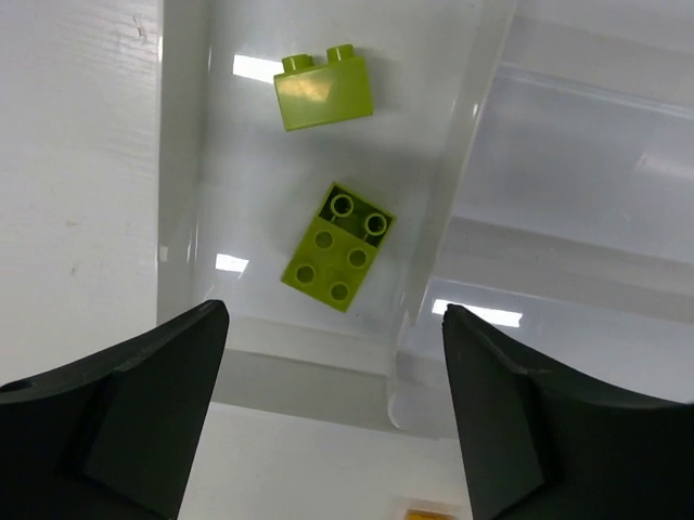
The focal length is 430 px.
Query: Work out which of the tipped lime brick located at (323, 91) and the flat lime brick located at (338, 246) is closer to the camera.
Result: the tipped lime brick
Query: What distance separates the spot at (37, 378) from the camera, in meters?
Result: 0.081 meters
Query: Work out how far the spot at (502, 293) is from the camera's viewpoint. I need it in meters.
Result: 0.207 meters
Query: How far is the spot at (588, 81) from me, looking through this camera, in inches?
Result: 6.5 inches
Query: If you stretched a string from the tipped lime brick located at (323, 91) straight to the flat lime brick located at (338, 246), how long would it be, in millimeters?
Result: 63 millimeters
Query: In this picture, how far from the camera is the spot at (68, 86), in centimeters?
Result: 17.6 centimeters
